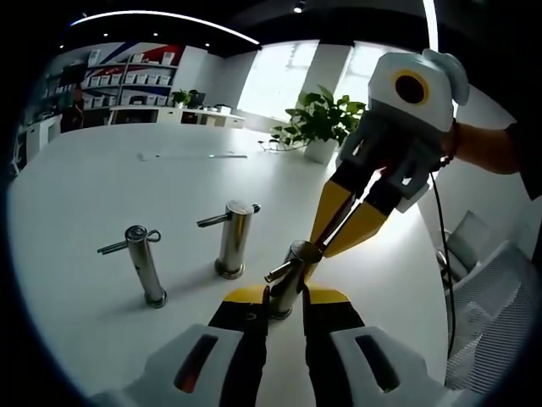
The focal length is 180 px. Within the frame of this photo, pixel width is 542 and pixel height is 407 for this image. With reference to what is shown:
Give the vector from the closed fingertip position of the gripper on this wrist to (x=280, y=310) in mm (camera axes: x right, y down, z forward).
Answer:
(-4, 19, 1)

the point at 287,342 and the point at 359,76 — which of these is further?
the point at 359,76

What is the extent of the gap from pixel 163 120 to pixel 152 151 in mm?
2453

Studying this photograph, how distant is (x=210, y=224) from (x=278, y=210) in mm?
177

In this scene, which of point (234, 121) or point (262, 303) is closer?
point (262, 303)

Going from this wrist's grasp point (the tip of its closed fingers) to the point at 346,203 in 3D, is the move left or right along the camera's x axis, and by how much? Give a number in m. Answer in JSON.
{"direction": "right", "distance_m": 0.041}

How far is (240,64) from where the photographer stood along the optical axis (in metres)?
3.650

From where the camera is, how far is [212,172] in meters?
0.329

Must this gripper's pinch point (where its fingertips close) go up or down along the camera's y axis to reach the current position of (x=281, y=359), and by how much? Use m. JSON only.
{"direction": "down", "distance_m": 0.045}

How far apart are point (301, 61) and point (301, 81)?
0.523 meters

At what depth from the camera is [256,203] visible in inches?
10.85

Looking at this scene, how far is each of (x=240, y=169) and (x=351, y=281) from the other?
323 millimetres

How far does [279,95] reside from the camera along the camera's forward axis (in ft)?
10.069

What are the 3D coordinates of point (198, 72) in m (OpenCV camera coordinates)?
(-2.426, -3.885, 3.703)

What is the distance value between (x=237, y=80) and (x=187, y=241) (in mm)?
5049

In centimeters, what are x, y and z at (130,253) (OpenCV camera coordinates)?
(-7.9, 2.4, 6.6)

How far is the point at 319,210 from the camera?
4.87 inches

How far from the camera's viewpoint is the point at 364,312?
0.469 feet

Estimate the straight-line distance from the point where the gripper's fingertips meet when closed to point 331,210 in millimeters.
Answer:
63

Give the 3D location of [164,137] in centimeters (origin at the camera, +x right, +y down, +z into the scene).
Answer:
(-38.4, -22.4, 46.4)

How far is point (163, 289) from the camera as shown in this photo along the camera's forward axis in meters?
0.103

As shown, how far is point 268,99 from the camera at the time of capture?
3.269 m

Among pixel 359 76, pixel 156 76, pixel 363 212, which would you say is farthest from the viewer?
pixel 156 76

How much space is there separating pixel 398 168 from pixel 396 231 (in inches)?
13.01

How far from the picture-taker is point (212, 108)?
3.206m

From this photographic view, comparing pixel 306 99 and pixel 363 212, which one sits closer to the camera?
pixel 363 212

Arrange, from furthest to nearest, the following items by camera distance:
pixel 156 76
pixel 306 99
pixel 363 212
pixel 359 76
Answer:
pixel 156 76
pixel 359 76
pixel 306 99
pixel 363 212
